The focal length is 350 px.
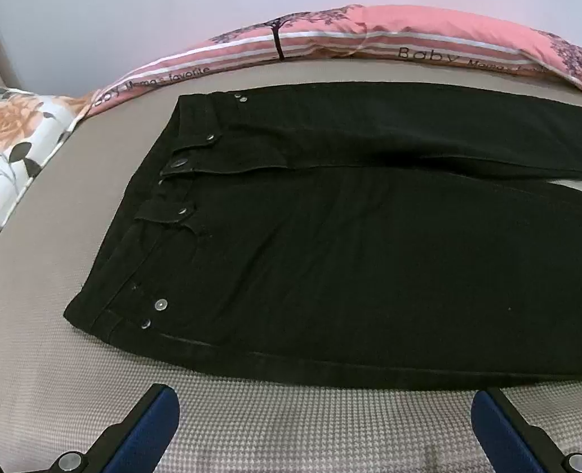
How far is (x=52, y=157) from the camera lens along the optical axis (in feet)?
1.629

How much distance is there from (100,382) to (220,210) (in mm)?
173

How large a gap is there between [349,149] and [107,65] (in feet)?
2.440

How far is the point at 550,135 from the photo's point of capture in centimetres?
33.8

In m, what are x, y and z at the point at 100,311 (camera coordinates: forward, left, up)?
(0.243, 0.153, -0.054)

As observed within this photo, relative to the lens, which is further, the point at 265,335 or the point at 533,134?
the point at 533,134

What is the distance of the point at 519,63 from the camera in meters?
0.428

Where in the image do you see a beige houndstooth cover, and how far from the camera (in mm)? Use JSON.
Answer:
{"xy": [322, 468], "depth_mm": 156}

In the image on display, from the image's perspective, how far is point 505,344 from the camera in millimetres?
186

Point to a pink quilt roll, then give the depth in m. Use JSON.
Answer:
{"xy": [378, 40], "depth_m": 0.459}

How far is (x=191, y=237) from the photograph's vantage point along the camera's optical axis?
282 mm

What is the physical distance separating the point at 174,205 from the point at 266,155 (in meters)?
0.099

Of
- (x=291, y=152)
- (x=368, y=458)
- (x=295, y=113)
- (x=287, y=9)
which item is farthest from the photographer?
(x=287, y=9)

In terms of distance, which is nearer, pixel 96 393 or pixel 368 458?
pixel 368 458

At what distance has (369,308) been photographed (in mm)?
219

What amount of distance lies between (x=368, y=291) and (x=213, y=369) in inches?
4.51

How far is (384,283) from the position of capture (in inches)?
9.04

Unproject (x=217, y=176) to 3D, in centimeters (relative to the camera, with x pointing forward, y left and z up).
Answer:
(33.0, 7.1, 5.9)

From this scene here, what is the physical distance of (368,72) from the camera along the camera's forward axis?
0.465 metres
